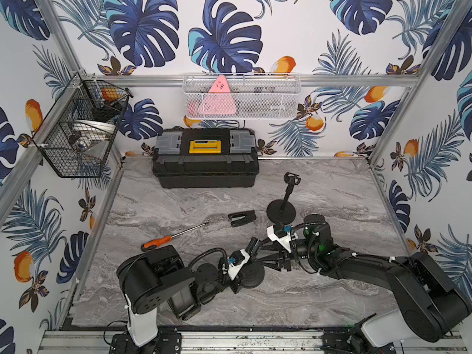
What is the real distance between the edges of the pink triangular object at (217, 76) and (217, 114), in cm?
12.2
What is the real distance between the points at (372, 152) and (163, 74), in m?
0.962
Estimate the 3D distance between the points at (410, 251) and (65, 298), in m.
1.239
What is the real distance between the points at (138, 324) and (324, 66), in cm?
95.5
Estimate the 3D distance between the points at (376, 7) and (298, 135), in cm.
50.8
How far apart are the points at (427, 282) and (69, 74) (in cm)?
115.4
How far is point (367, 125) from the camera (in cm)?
113.8
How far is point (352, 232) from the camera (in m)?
1.006
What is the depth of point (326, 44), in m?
0.872
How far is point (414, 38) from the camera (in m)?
0.857
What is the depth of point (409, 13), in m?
0.802
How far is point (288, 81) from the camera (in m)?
0.940
